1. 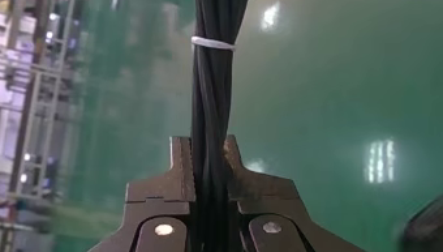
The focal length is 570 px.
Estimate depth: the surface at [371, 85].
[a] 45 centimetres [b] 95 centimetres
[b] 95 centimetres

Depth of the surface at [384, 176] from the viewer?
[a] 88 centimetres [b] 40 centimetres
[a] 88 centimetres

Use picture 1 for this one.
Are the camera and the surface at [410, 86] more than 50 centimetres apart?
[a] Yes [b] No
[a] Yes

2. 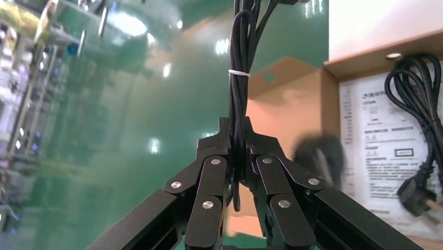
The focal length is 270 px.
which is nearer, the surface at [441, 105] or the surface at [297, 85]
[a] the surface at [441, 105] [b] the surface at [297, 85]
[a] the surface at [441, 105]

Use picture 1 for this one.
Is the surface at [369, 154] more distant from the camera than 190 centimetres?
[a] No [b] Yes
[a] No

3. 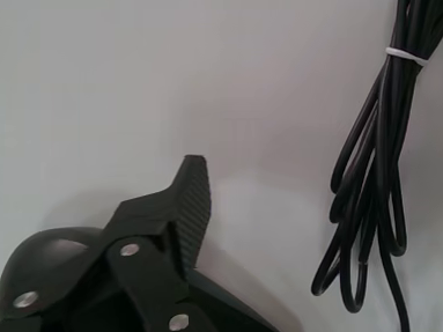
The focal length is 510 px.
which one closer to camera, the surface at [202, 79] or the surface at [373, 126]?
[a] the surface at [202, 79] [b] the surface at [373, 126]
[b] the surface at [373, 126]

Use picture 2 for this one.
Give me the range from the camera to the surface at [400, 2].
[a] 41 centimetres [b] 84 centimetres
[a] 41 centimetres

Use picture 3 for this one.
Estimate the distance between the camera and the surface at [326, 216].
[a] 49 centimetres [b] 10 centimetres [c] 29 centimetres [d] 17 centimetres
[d] 17 centimetres

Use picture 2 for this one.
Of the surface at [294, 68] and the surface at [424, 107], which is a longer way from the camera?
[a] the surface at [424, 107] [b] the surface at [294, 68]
[b] the surface at [294, 68]

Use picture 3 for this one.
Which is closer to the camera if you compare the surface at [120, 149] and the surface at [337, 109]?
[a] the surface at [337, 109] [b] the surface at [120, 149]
[a] the surface at [337, 109]

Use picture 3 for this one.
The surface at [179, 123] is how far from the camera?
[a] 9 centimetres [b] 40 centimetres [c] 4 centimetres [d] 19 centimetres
[d] 19 centimetres

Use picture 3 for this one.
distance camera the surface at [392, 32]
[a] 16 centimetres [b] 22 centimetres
[a] 16 centimetres

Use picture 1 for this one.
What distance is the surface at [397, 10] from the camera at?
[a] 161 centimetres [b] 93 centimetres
[b] 93 centimetres

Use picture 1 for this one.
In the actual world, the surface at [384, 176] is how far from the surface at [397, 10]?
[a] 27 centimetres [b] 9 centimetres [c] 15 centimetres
[a] 27 centimetres

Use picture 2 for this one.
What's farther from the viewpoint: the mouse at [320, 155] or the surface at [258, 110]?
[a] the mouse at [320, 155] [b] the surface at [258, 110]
[b] the surface at [258, 110]

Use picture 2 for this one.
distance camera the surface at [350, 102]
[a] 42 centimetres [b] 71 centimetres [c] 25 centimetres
[a] 42 centimetres

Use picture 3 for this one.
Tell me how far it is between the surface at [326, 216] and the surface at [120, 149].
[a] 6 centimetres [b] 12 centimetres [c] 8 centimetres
[c] 8 centimetres

